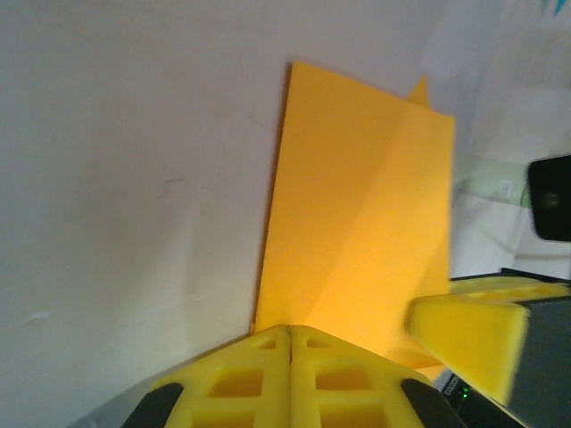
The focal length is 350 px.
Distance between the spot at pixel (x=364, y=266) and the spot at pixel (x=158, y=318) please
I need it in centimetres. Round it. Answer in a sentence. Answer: The Euclidean distance from the spot at pixel (x=364, y=266) to the spot at pixel (x=158, y=318) measures 7 cm.
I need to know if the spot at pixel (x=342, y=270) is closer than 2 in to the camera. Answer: no
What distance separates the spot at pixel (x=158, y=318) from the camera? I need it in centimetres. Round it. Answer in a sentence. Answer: The camera is separated from the spot at pixel (x=158, y=318) by 7 cm.
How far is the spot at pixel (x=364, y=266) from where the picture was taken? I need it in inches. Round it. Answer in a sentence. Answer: The spot at pixel (x=364, y=266) has a depth from the camera of 5 in.
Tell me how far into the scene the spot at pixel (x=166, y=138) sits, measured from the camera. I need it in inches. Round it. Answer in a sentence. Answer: The camera sees the spot at pixel (x=166, y=138) at a depth of 2 in.
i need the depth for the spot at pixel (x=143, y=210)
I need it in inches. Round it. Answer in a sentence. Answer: The camera is separated from the spot at pixel (x=143, y=210) by 2 in.
